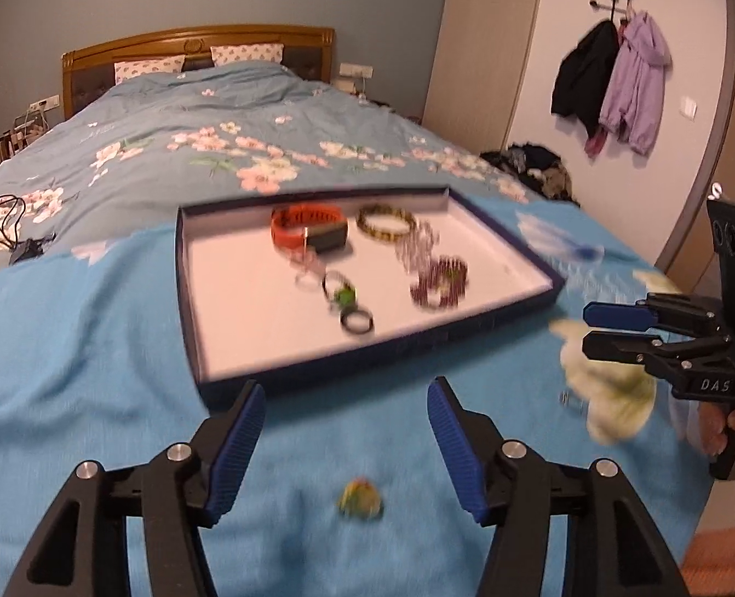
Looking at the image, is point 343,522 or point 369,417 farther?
point 369,417

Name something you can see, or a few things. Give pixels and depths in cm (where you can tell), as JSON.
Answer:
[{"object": "blue cloth", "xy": [67, 384], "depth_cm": 13.4}, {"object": "dark-rimmed tray", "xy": [211, 390], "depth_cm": 14.2}, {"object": "patterned bangle", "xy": [386, 222]}, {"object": "orange band", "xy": [303, 221]}]

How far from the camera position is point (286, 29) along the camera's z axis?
1574mm

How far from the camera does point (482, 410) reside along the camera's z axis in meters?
0.189

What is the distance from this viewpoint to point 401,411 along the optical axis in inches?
7.09

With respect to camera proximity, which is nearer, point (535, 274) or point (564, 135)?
point (535, 274)

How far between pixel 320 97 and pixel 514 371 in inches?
65.57

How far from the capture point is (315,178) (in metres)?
0.556

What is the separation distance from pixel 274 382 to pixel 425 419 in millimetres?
85

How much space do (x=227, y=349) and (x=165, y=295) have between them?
2.78 inches

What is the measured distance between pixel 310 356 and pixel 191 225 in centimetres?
18.6

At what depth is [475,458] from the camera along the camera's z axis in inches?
2.90

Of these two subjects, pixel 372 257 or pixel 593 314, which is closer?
pixel 593 314

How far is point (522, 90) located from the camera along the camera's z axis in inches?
62.83

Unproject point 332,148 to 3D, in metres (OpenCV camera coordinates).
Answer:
(-0.090, -0.401, 0.836)

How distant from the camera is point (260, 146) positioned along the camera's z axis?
0.704 m

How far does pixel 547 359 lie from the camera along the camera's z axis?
23.1 cm

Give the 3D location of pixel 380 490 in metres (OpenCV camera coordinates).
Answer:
(0.008, 0.092, 0.143)
